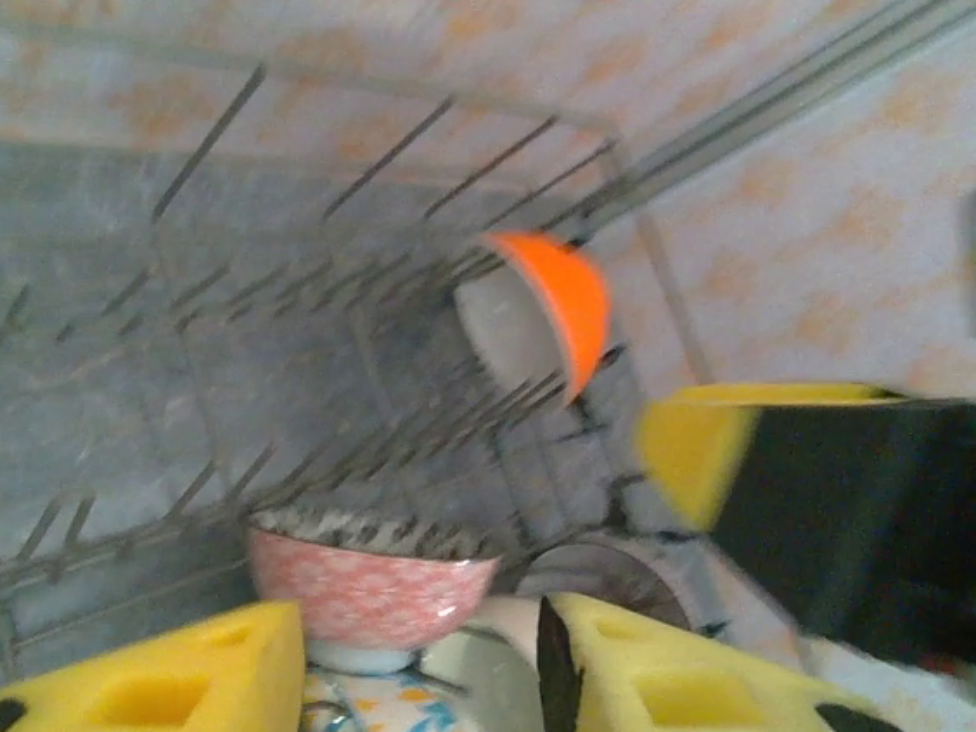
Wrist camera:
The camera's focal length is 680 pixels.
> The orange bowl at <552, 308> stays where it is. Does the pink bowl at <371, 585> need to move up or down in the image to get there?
Up.
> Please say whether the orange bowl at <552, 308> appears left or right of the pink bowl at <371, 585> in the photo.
Right.
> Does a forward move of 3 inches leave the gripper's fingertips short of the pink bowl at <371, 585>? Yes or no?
Yes.
